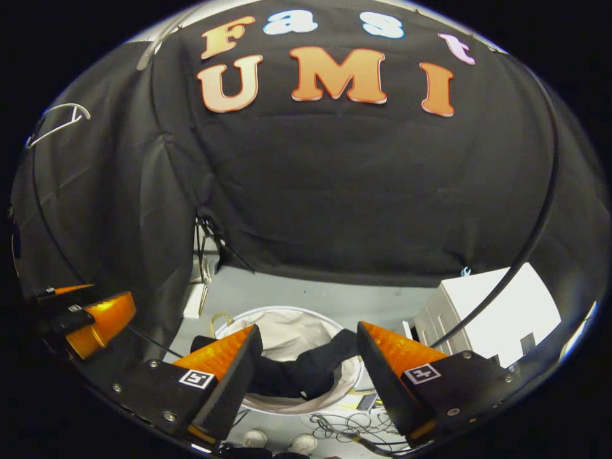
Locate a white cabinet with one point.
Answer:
[502,312]

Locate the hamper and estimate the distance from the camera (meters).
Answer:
(284, 321), 0.557 meters

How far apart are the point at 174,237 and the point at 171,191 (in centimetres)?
32.6

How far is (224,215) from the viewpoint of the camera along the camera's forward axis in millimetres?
1050

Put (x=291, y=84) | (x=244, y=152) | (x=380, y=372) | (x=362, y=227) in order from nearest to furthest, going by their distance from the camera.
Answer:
(x=380, y=372), (x=291, y=84), (x=244, y=152), (x=362, y=227)

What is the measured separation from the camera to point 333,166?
2.655ft

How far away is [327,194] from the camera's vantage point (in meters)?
0.895

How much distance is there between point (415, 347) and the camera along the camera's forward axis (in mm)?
88

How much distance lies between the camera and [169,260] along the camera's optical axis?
3.264 feet

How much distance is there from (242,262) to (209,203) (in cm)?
51.9

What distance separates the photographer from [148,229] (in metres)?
0.865

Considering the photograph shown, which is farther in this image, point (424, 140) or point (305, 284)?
point (305, 284)

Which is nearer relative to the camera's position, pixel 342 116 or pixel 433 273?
pixel 342 116

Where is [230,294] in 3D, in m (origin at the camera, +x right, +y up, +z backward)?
(-0.485, -0.468, -1.184)

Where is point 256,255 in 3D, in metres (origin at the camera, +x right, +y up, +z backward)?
(-0.311, -0.183, -1.245)

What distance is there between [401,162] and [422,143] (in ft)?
0.449

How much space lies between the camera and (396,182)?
0.814 metres

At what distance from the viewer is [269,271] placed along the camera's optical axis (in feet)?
4.350

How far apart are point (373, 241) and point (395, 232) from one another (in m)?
0.133
